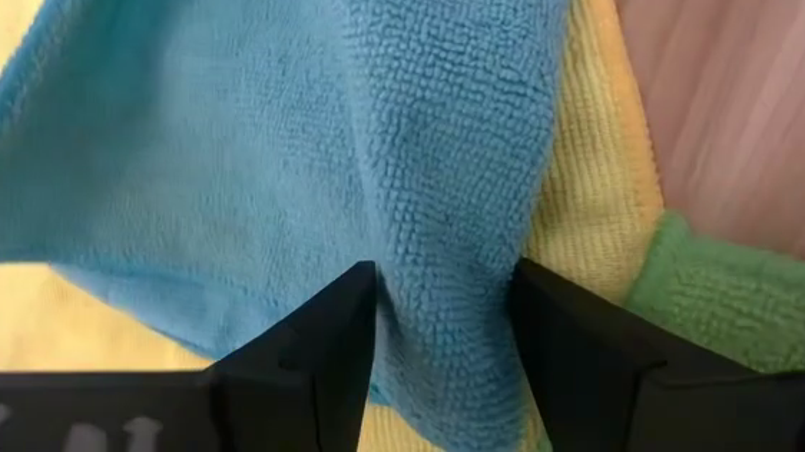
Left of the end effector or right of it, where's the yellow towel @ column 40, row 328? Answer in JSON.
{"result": "left"}
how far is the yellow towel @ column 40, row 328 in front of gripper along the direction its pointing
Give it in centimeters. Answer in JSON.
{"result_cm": 7.2}
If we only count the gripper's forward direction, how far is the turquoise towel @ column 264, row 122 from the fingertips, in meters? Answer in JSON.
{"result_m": 0.041}
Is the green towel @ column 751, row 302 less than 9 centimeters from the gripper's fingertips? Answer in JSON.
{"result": true}
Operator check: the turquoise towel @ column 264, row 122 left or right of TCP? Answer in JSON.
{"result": "left"}
